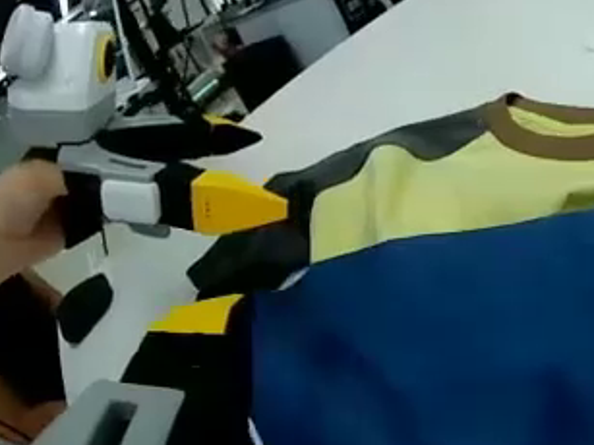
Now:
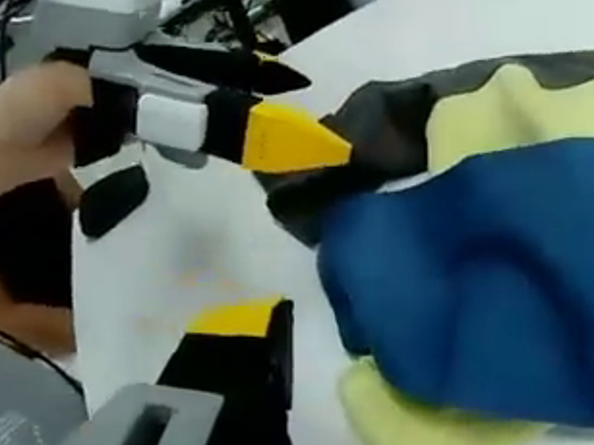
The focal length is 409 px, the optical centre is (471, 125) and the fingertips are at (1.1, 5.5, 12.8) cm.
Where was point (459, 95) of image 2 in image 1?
[336, 186]
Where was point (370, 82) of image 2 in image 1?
[277, 174]
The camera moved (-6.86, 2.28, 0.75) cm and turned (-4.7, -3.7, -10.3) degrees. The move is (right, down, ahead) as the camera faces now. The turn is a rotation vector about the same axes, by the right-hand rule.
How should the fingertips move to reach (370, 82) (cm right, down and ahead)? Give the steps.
In image 1: (277, 174)
Lens distortion: too large to triangulate
Depth ≈ 34.7 cm
Right of the camera ≈ -8.8 cm
Down from the camera ≈ -3.7 cm
Offset = (right, down, depth) - fingertips = (-8.8, -3.7, 34.7) - (1.1, 5.5, 12.8) = (-9.9, -9.2, 21.9) cm
Between the fingers? no
